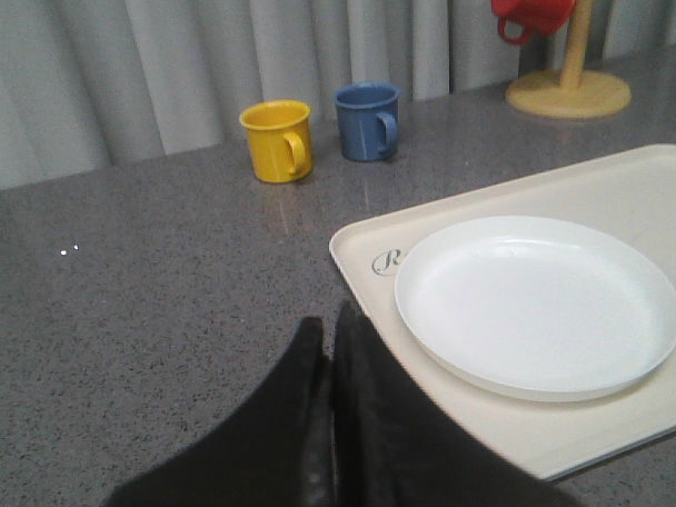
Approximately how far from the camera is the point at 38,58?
23.51 inches

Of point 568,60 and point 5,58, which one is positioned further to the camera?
point 568,60

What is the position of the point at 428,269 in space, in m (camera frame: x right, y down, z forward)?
(0.071, 0.013, 0.428)

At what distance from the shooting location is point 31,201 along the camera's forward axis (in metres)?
0.627

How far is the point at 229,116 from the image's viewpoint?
0.714 m

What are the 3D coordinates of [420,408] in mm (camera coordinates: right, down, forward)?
(12, 23, 82)

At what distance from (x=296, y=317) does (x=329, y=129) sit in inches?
14.67

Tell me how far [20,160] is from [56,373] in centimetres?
37.0

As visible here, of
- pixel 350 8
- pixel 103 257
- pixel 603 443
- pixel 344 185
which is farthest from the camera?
pixel 350 8

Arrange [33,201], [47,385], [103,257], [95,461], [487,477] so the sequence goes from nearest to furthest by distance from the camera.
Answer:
[487,477] < [95,461] < [47,385] < [103,257] < [33,201]

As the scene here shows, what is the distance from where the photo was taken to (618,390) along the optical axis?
1.047 ft

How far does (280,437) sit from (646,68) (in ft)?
2.892

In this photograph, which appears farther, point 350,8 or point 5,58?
point 350,8

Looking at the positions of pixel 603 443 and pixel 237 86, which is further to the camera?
pixel 237 86

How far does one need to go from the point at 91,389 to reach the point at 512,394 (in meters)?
0.273

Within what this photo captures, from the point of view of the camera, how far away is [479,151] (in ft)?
2.020

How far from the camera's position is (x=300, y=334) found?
113 millimetres

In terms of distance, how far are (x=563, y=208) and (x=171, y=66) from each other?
46.5cm

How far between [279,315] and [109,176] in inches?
14.59

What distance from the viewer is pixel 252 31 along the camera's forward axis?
66.0 cm

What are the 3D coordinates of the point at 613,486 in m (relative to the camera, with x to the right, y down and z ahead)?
(0.139, 0.117, 0.282)

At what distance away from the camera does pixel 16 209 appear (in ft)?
2.017

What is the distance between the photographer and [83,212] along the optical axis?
1.945 feet
